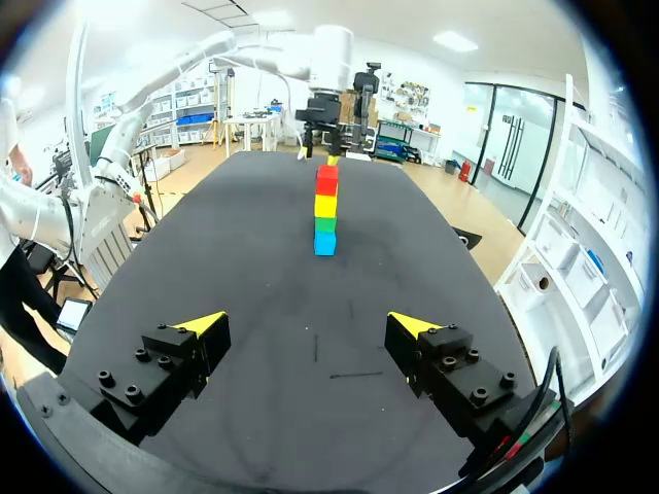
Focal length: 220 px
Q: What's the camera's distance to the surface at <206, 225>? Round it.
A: 15in
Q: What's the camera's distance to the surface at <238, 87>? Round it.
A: 137in
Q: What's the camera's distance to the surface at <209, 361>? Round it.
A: 3in
